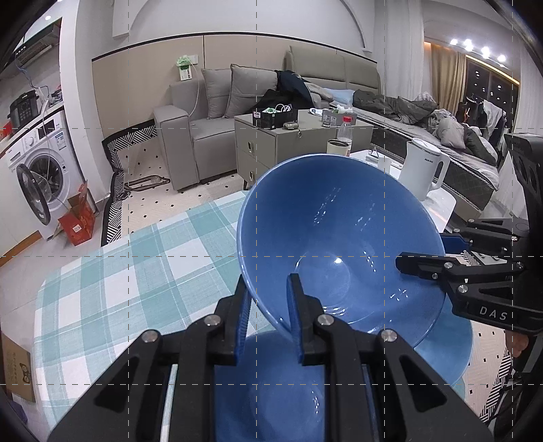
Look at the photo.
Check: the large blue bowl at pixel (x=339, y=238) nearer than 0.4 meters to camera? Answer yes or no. Yes.
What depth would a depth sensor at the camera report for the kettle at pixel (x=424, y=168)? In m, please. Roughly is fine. 0.61
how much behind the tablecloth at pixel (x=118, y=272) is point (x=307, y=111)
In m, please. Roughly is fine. 0.86
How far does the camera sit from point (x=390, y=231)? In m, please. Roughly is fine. 0.18
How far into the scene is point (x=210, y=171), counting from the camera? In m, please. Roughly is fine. 1.37
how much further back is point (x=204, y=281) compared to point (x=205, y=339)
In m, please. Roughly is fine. 0.27
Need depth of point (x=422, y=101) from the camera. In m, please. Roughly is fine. 1.44
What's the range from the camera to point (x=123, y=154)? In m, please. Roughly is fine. 1.51
